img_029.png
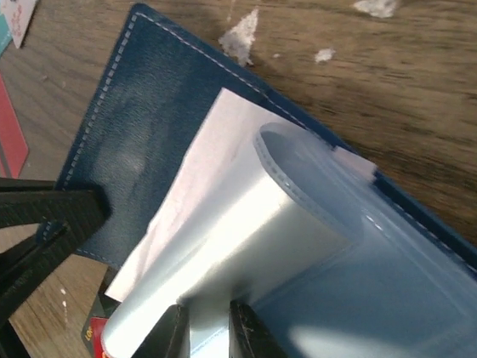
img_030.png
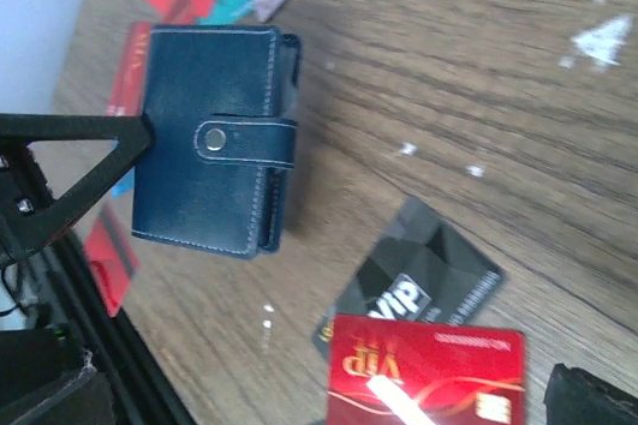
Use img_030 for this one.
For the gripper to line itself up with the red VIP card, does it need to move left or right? right
